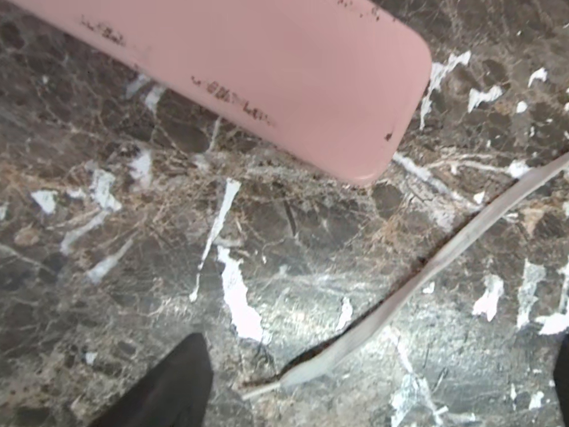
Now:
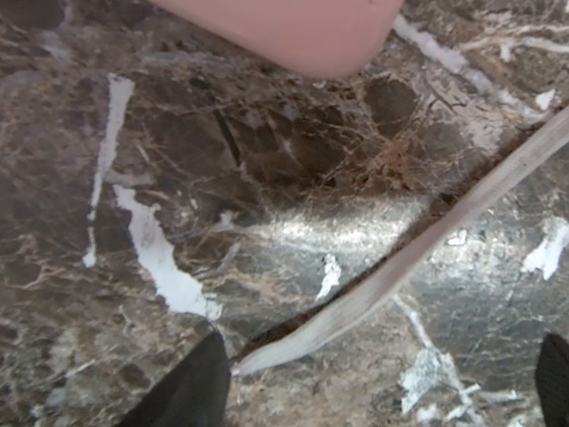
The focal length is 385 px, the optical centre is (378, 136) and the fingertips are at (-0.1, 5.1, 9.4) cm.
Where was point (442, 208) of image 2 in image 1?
[418, 266]
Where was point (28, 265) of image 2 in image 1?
[154, 299]
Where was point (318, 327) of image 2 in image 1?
[335, 350]
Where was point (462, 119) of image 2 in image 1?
[429, 209]
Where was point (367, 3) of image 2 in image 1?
[380, 148]
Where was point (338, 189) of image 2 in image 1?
[353, 252]
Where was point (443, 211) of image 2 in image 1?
[419, 268]
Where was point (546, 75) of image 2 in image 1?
[478, 183]
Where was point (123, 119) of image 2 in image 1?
[230, 205]
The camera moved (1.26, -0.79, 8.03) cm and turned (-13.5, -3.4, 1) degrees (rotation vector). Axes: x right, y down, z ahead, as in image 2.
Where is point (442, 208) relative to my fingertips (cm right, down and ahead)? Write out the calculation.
Match in image 1: (418, 266)
Lens distortion: small, but non-square pixels can throw off triangulation
Depth by eye: about 13.0 cm
Right of the camera = (x - centre x) * depth / focal length = (442 - 378) * 13.0 / 385 = 2.2 cm
Down from the camera = (y - centre y) * depth / focal length = (208 - 136) * 13.0 / 385 = 2.4 cm
Offset = (right, down, depth) - fingertips = (2.2, 2.4, 13.0) - (-0.1, 5.1, 9.4) = (2.3, -2.7, 3.6) cm
Between the fingers? no
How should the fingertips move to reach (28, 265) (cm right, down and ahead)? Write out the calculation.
Match in image 1: (154, 299)
Lens distortion: small
Corrected for the turn = (154, 299) rotated by (13.5, 3.4, -1) degrees = (199, 200)
Parallax in x = 199 - 28 = 171 px
Pixels from centre = 199 - 378 = -179 px
Depth = (focal length * move right - pixels from centre * move ahead) / parallax = (385 * 1.26 - (-179) * 8.03) / 171 = (485.1 - (-1437.37)) / 171 = 1922.47 / 171 = 11.2 cm
Right of the camera: about -10.2 cm
Down from the camera: about 3.5 cm
Offset = (right, down, depth) - fingertips = (-10.2, 3.5, 11.2) - (-0.1, 5.1, 9.4) = (-10.1, -1.6, 1.8) cm
Between the fingers? no
